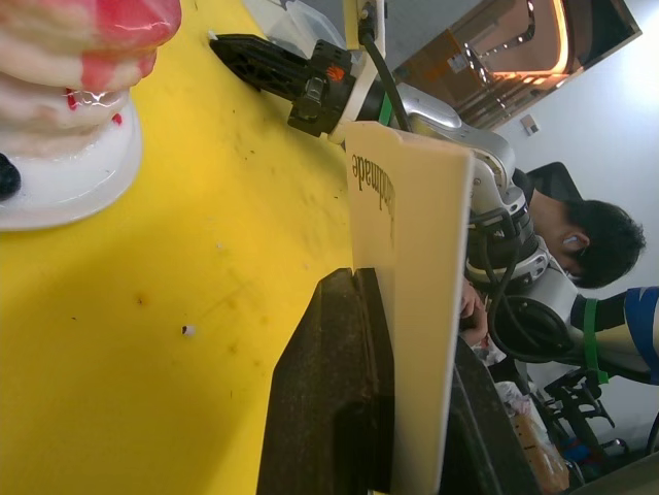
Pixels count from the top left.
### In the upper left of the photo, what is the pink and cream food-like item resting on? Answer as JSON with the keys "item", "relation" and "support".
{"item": "pink and cream food-like item", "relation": "on", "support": "white plate"}

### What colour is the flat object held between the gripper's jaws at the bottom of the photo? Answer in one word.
White

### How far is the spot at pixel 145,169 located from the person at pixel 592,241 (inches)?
38.2

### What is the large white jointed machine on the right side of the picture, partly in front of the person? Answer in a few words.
A robot arm

